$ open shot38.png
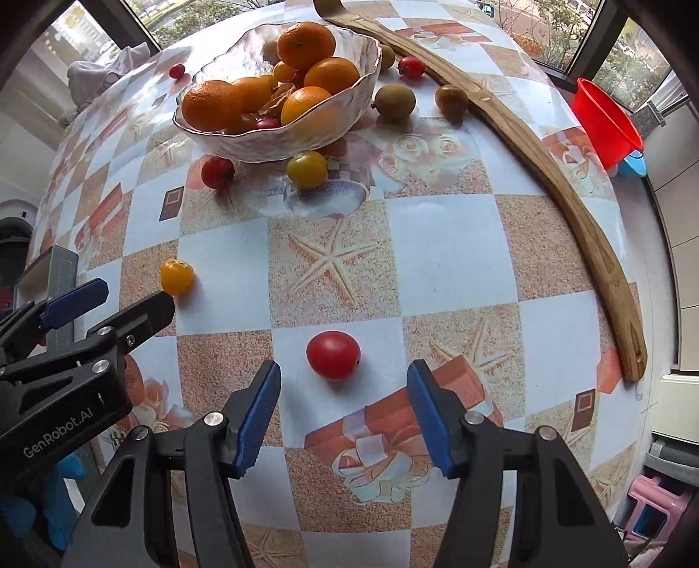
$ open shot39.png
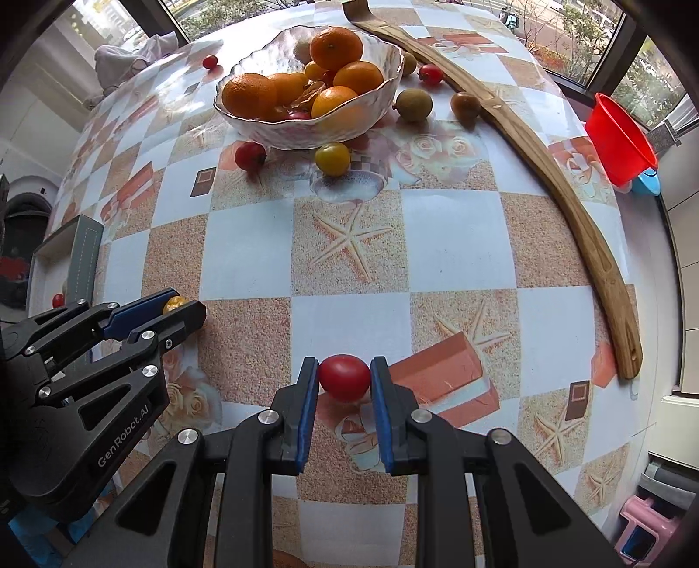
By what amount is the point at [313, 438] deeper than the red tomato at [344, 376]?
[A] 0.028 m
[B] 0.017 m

A

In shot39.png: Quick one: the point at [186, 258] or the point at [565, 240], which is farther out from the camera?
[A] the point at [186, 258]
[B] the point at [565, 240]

A

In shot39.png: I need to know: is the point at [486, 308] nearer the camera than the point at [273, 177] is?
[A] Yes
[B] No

A

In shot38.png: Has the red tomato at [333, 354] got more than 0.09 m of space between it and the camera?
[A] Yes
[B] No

A

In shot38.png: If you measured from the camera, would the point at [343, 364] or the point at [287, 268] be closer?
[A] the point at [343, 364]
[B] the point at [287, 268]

A

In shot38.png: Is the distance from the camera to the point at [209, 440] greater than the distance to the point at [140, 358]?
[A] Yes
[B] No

B

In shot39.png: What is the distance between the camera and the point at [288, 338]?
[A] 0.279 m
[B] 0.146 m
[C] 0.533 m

B

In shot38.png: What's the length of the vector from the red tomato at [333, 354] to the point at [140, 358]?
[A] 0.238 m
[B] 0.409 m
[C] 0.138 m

C

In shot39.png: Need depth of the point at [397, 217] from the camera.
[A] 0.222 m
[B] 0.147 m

B

